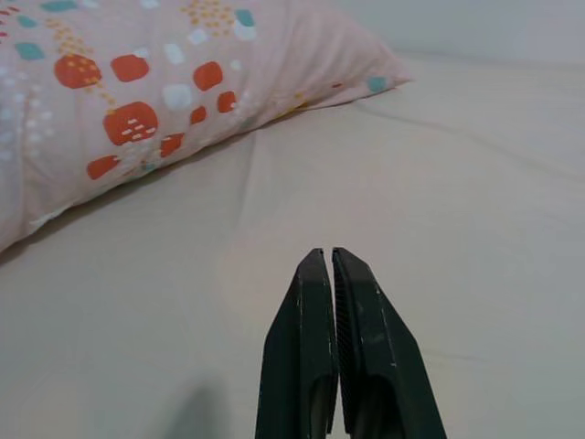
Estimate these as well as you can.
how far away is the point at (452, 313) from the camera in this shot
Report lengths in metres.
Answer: 0.27 m
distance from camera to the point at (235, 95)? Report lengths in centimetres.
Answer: 40 cm
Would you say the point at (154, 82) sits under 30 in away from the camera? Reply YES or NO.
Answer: YES
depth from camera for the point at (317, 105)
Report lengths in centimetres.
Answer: 55 cm
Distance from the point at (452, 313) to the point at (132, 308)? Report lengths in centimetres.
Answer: 23 cm
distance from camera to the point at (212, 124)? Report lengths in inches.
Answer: 16 in
